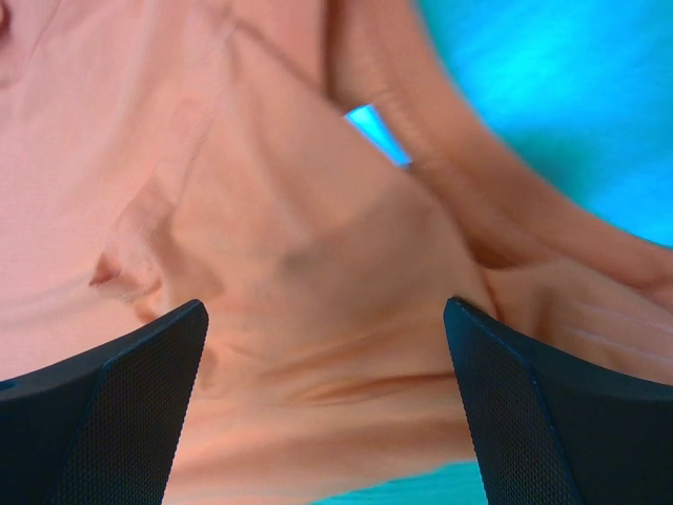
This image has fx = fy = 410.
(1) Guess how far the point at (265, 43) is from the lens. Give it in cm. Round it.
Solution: Maybe 16 cm.
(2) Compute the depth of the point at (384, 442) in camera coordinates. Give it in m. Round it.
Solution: The camera is 0.19 m from the point at (384, 442).
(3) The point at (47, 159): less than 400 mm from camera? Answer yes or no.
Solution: yes
